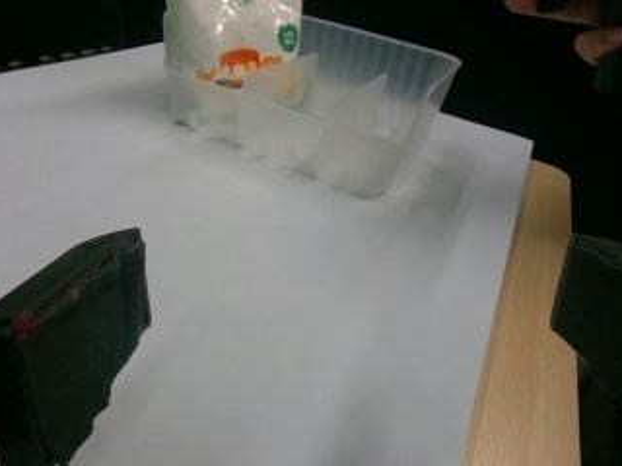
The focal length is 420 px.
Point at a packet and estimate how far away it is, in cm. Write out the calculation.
Pixel: (238, 33)
Edge pixels: (177, 44), (298, 44)
Size in the image = 298 - 177 = 121 px
Physical size ≈ 11.4 cm
Depth = focal length * physical size / size in the image = 420 * 11.4 / 121 = 39.6 cm
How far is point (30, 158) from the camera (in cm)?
31.0
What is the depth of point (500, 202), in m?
0.361
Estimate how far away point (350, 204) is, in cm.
32.4
